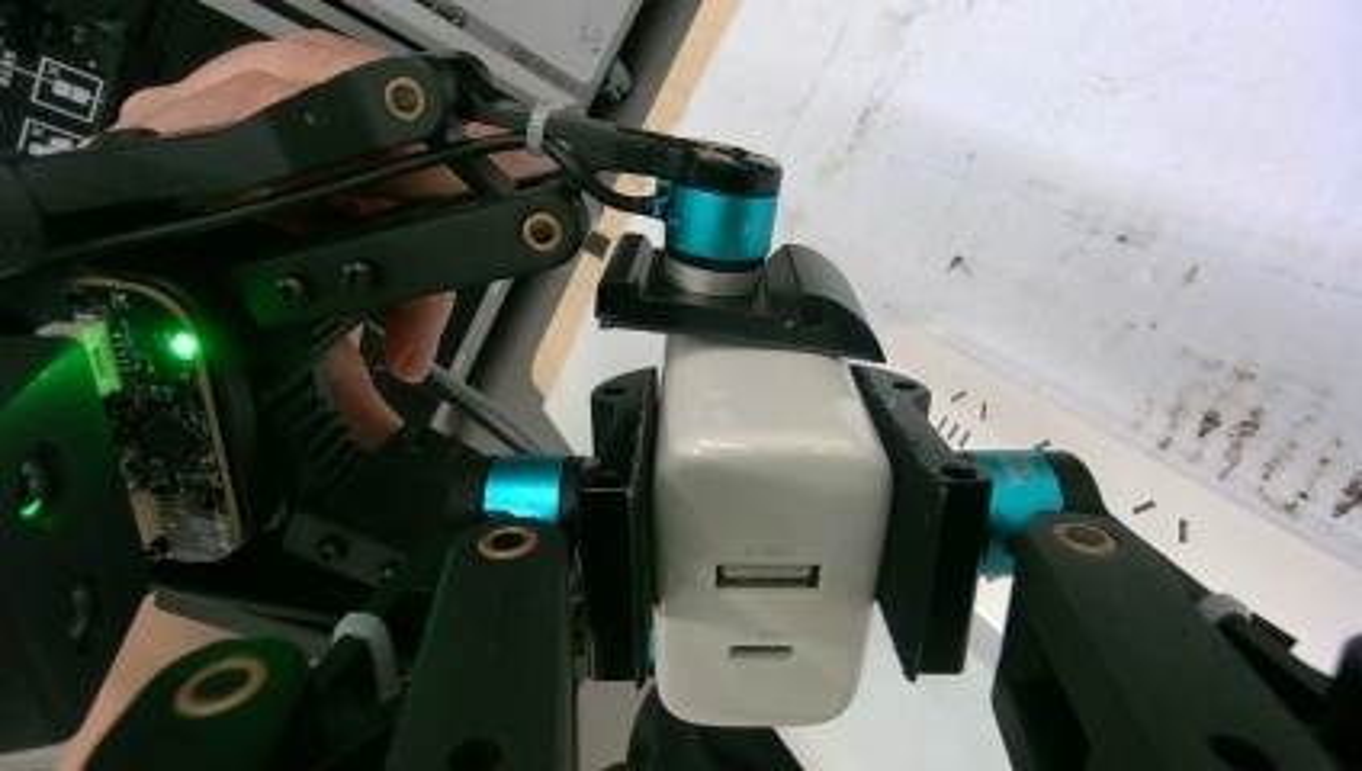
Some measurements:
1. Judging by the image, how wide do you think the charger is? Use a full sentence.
The estimated width of the charger is 29 millimetres.
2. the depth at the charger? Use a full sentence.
Judging by eye, the charger is 86 millimetres from the camera.
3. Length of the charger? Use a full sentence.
In real life, the charger is about 53 millimetres long.
